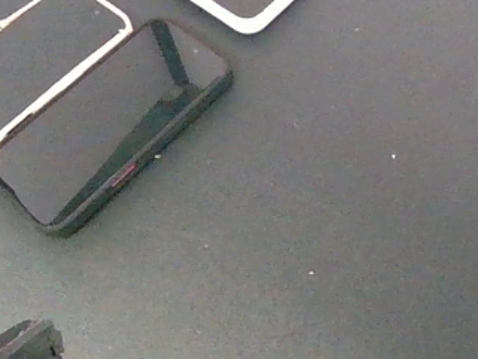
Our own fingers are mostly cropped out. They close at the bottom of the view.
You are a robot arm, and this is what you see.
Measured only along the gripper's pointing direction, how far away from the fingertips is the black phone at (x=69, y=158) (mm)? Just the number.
238
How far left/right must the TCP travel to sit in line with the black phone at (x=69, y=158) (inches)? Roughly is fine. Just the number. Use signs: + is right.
-6
